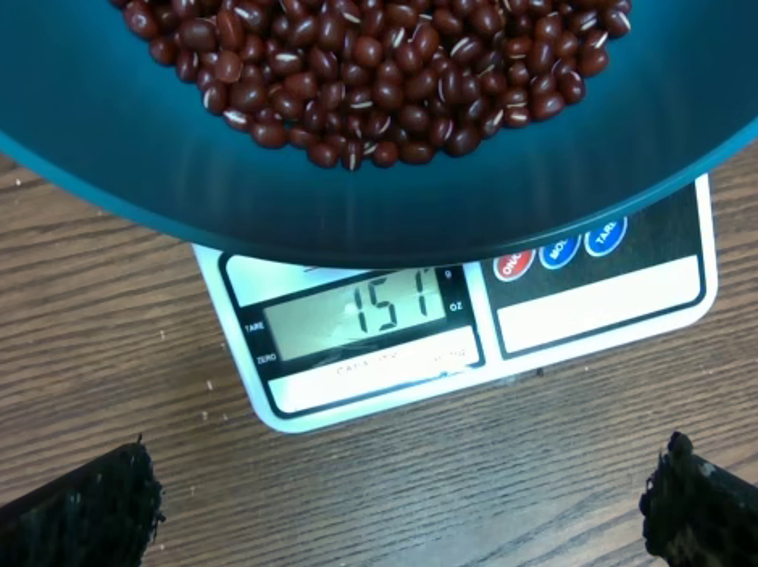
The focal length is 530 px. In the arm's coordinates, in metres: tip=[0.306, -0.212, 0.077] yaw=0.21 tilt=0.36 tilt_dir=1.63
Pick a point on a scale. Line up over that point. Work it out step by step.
Scale: at (357, 340)
Spot straight below the gripper: (398, 377)
Offset right in the image ~ -0.013 m
Offset up in the image ~ 0.012 m
Image right, in the arm's axes = (cos(yaw), sin(yaw)) = (cos(0.21), sin(0.21)) = (0.978, 0.208)
Image up, in the arm's axes = (-sin(yaw), cos(yaw)) = (-0.208, 0.978)
Move = offset right * image right + offset up * image up = -0.013 * (0.978, 0.208) + 0.012 * (-0.208, 0.978) = (-0.015, 0.009) m
Target = tip + move = (0.306, -0.212) + (-0.015, 0.009) = (0.291, -0.203) m
Distance to move = sqrt((-0.015)**2 + 0.009**2) = 0.017 m
Lined up already (within 0.02 m)? 0.017 < 0.02, so yes
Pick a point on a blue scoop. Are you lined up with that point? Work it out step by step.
Blue scoop: at (37, 70)
Spot straight below the gripper: (398, 377)
Offset right in the image ~ -0.062 m
Offset up in the image ~ 0.070 m
Image right, in the arm's axes = (cos(yaw), sin(yaw)) = (cos(0.21), sin(0.21)) = (0.978, 0.208)
Image up, in the arm's axes = (-sin(yaw), cos(yaw)) = (-0.208, 0.978)
Move = offset right * image right + offset up * image up = -0.062 * (0.978, 0.208) + 0.070 * (-0.208, 0.978) = (-0.075, 0.056) m
Target = tip + move = (0.306, -0.212) + (-0.075, 0.056) = (0.231, -0.156) m
Distance to move = sqrt((-0.075)**2 + 0.056**2) = 0.094 m
Lined up (within 0.02 m)? 0.094 >= 0.02, so no
